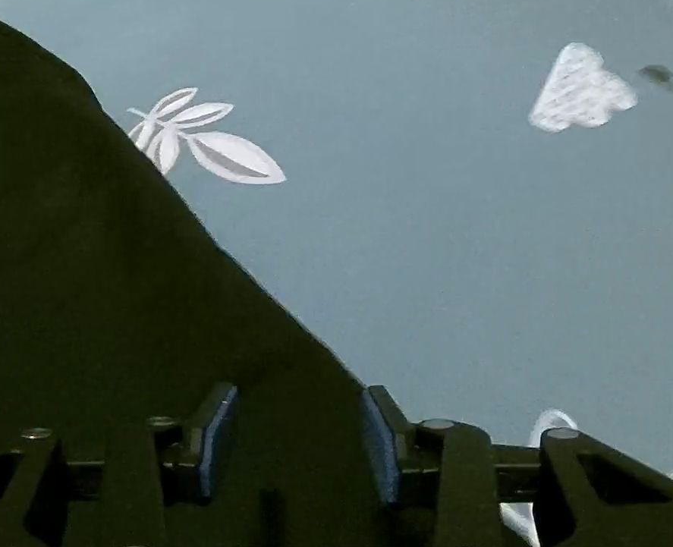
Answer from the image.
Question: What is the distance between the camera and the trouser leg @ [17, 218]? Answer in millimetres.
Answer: Relative to the camera, the trouser leg @ [17, 218] sits at a depth of 283 mm.

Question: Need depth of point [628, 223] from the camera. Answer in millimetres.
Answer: The camera's distance to point [628, 223] comes out to 322 mm.

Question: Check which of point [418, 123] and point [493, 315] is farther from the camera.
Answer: From the camera's viewpoint, the farther of point [418, 123] and point [493, 315] is point [418, 123].

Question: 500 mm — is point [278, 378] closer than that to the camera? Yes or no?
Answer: Yes.

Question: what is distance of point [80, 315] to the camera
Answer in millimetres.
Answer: From where the picture was taken, point [80, 315] is about 253 mm away.

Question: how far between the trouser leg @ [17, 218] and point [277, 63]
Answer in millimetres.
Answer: Point [277, 63] lies at a distance from the trouser leg @ [17, 218] of about 213 mm.

